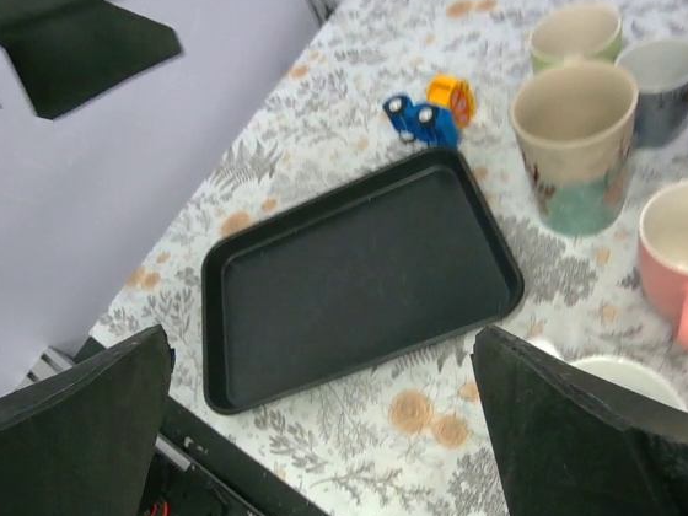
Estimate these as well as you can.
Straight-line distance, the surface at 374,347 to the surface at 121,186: 46.5cm.
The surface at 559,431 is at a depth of 9.5cm.
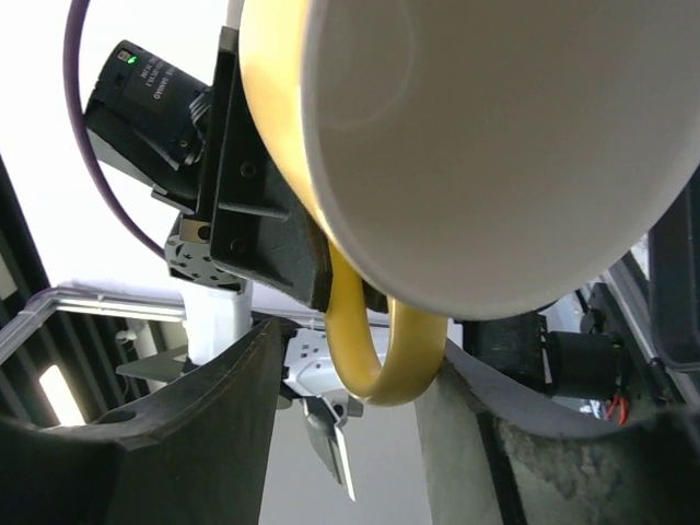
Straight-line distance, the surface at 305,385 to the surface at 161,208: 43.0cm.
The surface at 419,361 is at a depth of 9.9cm.
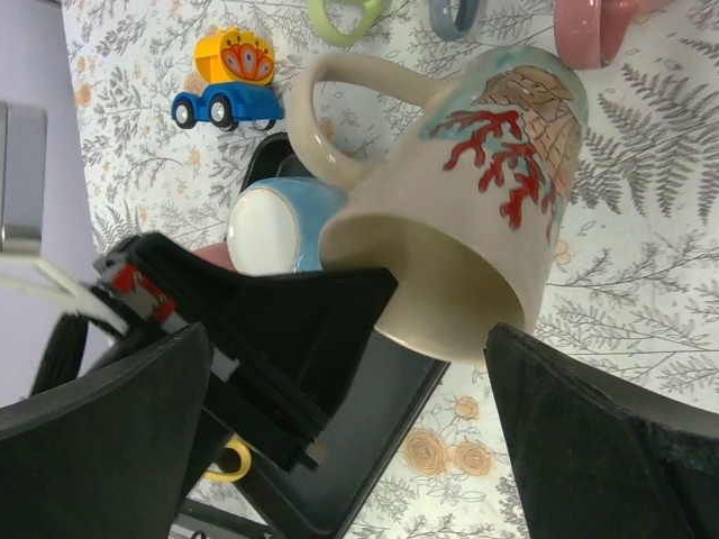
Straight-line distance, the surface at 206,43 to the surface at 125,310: 32.6cm.
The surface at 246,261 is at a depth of 34.9cm.
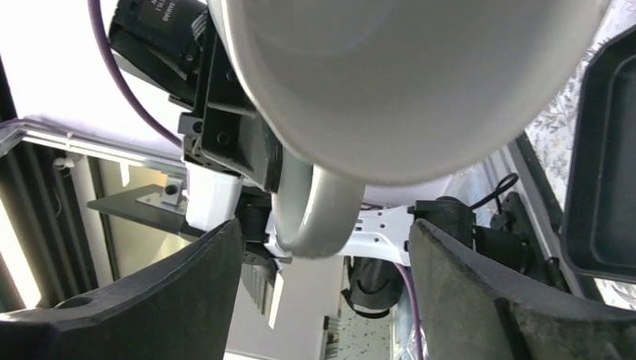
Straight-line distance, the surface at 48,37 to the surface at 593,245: 90.2cm.
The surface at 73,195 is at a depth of 297.2cm.
